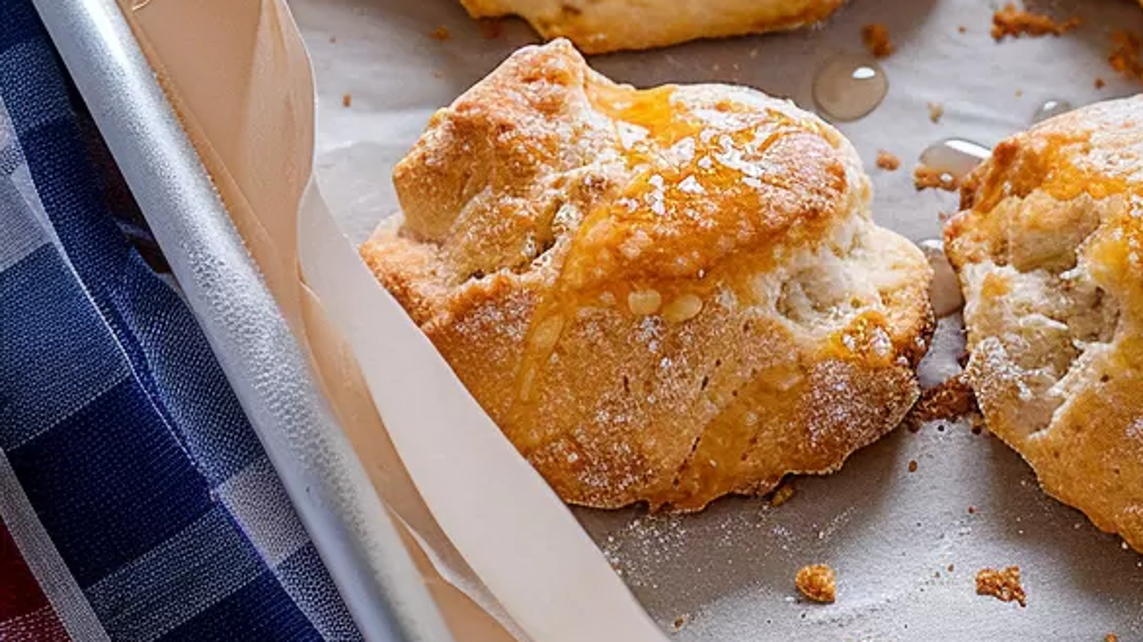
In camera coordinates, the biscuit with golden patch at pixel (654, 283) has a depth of 51.9 cm.
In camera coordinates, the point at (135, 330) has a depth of 52.2 cm.
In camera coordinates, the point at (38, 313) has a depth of 51.7 cm.
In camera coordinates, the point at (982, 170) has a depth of 54.4 cm.
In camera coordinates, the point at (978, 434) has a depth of 52.8 cm.
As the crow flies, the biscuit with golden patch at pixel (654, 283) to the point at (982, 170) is 5.0 cm.
